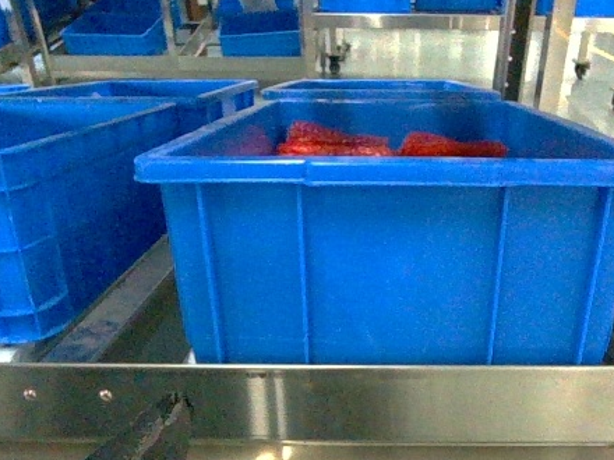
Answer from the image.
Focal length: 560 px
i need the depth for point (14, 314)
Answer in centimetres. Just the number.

47.7

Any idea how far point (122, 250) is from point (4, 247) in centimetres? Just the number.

17.5

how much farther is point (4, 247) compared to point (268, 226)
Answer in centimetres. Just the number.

8.4

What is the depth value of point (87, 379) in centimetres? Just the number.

42.2

